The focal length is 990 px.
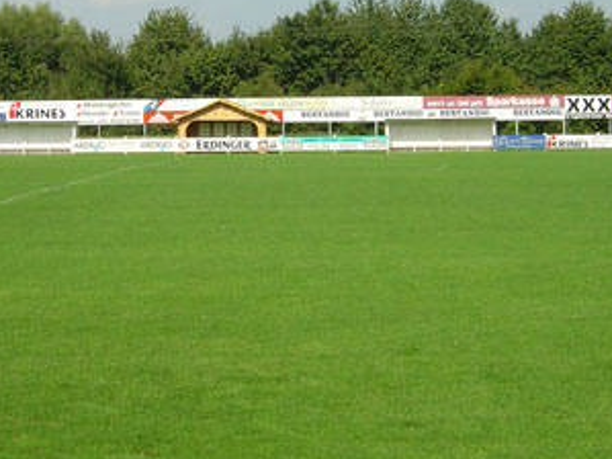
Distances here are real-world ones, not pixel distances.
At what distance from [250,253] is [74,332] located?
5.67m

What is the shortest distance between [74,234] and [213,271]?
5.25m

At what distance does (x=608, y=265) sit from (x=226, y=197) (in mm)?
13454

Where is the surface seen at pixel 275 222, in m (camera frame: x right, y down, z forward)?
(-0.59, -0.14, 19.07)

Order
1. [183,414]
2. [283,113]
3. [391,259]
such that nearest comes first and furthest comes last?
[183,414] < [391,259] < [283,113]

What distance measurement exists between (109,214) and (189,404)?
48.0 ft

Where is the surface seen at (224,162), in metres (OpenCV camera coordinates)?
(-3.89, -3.15, 46.83)

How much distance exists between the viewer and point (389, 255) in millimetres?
14430

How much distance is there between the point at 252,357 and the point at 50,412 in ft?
6.77

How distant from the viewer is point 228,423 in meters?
6.53

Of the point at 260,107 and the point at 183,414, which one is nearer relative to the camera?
the point at 183,414

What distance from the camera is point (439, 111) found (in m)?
62.7

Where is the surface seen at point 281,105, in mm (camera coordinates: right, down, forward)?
(-1596, -8043, 64067)

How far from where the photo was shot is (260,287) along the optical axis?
11.8 m

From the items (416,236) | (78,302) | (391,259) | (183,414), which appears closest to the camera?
(183,414)

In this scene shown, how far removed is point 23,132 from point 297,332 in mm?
58166

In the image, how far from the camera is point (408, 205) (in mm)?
22408

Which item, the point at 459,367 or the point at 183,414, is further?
the point at 459,367

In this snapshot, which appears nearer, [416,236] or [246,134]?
[416,236]

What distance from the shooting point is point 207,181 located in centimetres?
3236

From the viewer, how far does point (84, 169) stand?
135ft

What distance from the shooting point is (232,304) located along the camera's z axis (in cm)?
1073

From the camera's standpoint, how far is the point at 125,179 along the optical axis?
33.8 m
